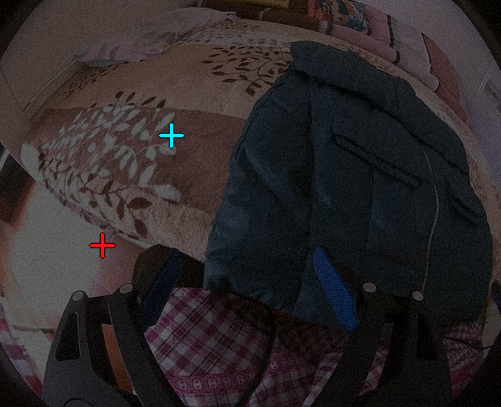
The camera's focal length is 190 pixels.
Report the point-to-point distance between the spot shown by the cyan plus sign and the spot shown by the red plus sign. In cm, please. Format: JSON {"value_cm": 68}
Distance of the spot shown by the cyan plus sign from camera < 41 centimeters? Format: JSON {"value": true}
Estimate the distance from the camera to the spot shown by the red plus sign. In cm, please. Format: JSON {"value_cm": 61}
